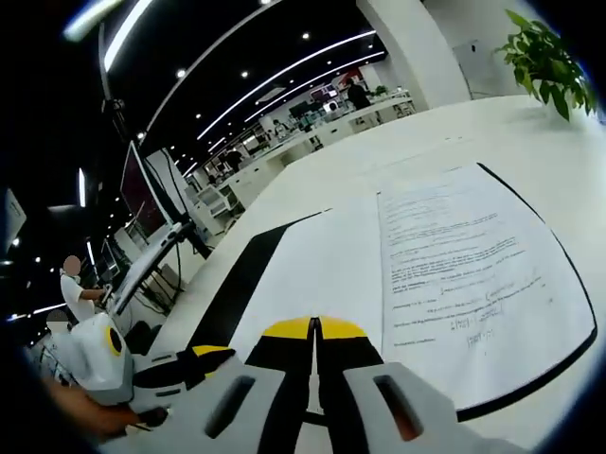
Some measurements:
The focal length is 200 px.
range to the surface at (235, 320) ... 24.1cm.
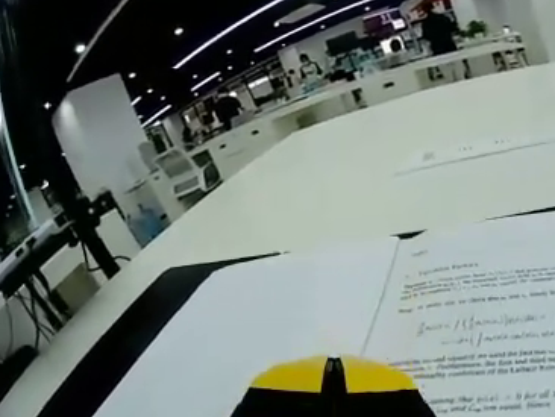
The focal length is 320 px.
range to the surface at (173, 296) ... 30.1cm.
